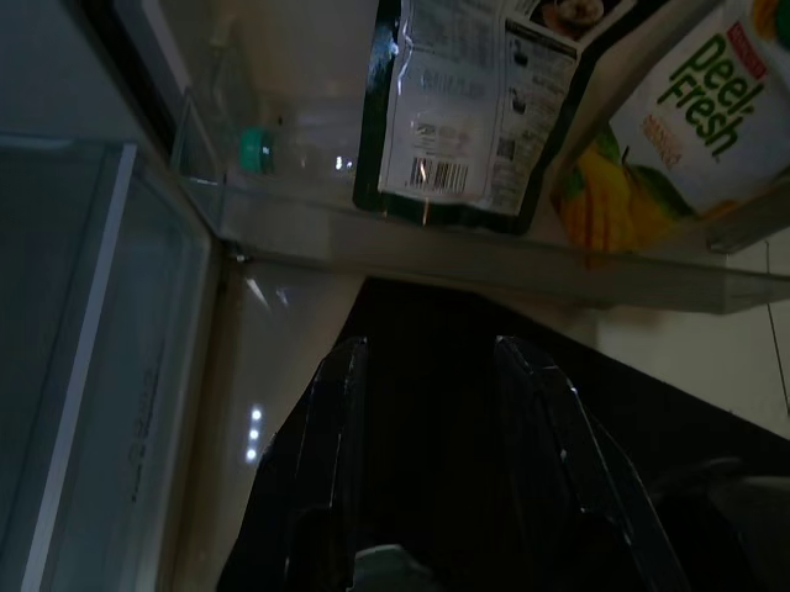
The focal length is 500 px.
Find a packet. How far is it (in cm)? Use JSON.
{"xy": [698, 142], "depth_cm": 27.7}
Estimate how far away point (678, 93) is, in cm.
27.8
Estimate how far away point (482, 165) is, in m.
0.291
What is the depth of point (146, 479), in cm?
53.0
